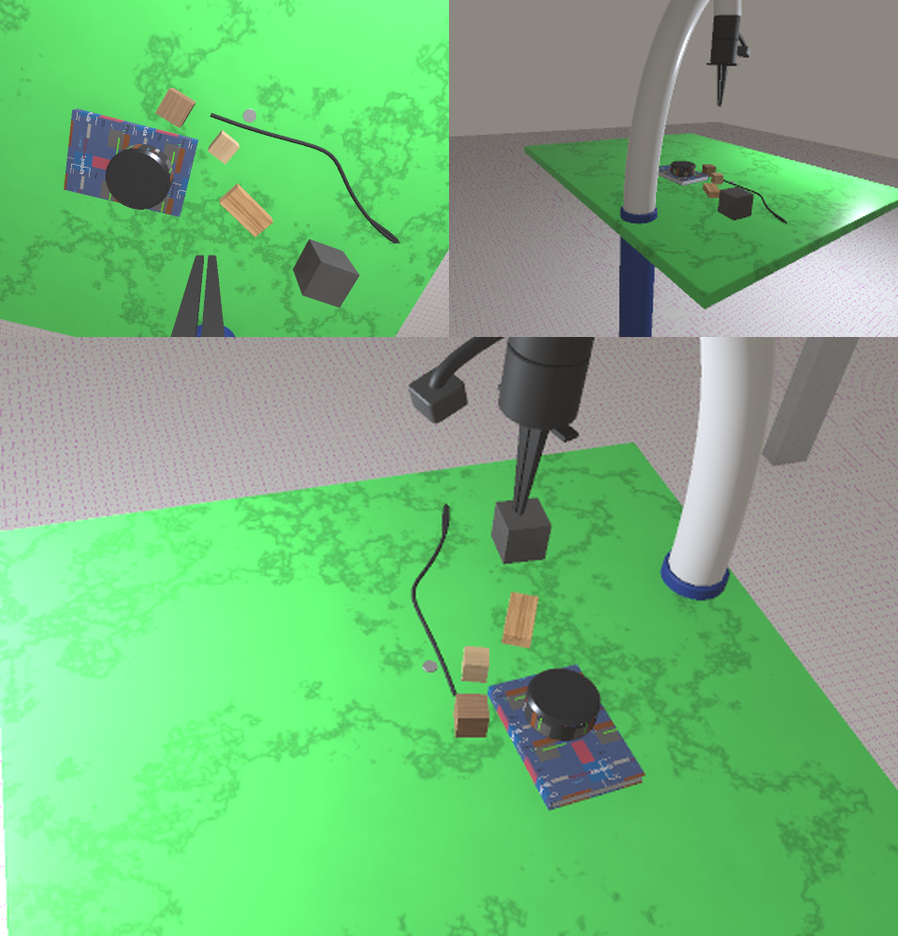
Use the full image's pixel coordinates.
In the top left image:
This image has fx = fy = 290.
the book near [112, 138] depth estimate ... 394 millimetres
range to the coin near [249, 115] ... 398 millimetres
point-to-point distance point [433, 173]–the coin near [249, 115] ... 285 millimetres
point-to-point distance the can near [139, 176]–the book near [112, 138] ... 71 millimetres
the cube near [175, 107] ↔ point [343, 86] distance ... 225 millimetres
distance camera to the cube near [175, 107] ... 362 millimetres
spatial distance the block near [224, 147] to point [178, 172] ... 78 millimetres
